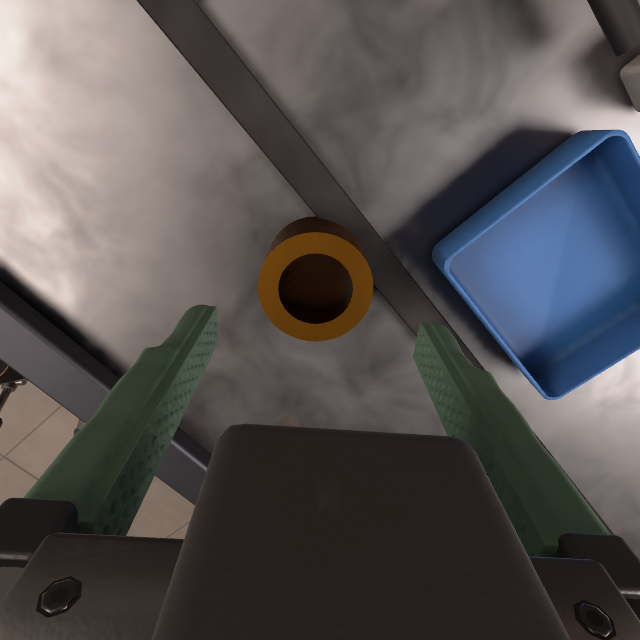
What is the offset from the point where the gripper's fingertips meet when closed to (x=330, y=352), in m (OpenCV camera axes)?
(0.009, 0.020, 0.148)

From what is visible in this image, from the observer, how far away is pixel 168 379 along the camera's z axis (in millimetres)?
113

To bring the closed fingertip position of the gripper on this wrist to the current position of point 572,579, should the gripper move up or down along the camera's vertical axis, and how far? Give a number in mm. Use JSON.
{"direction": "down", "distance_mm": 31}

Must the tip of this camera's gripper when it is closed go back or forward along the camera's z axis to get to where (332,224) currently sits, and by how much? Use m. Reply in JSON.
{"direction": "forward", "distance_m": 0.089}

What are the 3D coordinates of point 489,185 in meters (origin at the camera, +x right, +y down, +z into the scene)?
(0.110, -0.087, 0.268)

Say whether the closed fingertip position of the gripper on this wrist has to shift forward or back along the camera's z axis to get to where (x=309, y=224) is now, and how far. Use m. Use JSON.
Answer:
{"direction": "forward", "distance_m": 0.082}

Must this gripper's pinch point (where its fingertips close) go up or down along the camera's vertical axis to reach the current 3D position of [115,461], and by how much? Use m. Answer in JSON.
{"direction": "down", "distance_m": 0.024}

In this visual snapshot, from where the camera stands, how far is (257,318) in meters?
0.30

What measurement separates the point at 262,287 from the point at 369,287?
0.06 metres

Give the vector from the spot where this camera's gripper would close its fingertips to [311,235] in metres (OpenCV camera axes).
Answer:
(-0.004, -0.052, 0.061)

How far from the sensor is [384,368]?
0.32 m

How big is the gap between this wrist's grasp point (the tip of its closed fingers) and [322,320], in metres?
0.12

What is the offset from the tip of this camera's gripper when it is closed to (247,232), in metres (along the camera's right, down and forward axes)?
(-0.048, -0.064, 0.110)

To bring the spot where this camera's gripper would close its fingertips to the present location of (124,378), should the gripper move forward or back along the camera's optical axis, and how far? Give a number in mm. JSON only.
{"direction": "back", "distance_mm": 57}

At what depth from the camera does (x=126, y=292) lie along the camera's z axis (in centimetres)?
29.5

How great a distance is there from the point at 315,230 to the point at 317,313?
79mm

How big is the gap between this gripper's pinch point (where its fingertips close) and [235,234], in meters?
0.14

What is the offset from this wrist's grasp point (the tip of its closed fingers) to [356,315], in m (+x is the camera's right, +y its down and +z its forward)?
(0.023, -0.008, 0.081)

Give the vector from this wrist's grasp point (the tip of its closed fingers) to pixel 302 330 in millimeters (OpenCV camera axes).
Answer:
(-10, 1, 85)

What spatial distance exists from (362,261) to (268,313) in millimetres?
64
